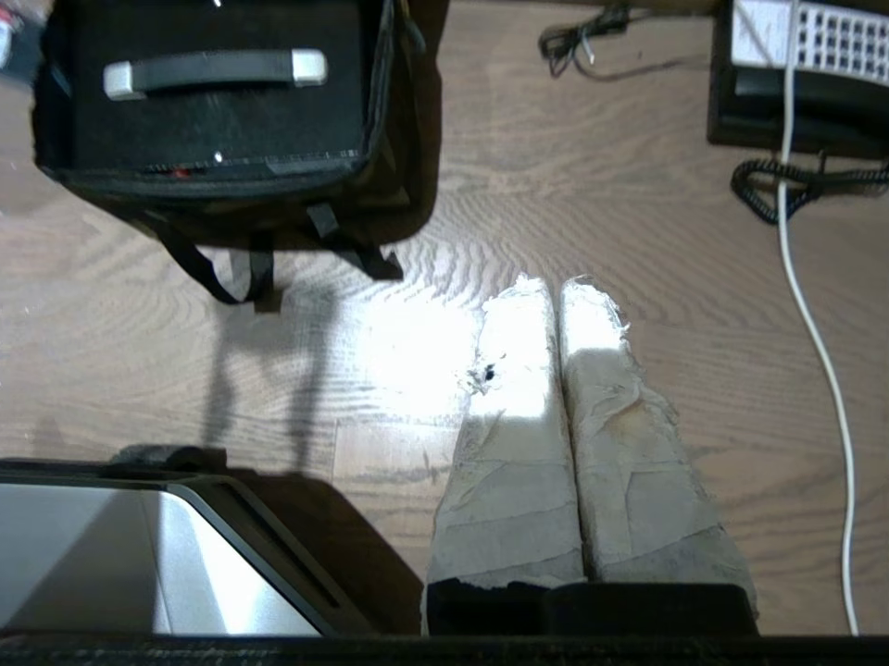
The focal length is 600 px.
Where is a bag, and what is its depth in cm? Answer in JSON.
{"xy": [225, 114], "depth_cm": 53.6}
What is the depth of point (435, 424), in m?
0.66
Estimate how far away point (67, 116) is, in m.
0.53
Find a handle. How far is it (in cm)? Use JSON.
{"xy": [208, 67], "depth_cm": 52.6}
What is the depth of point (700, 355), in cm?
67.0
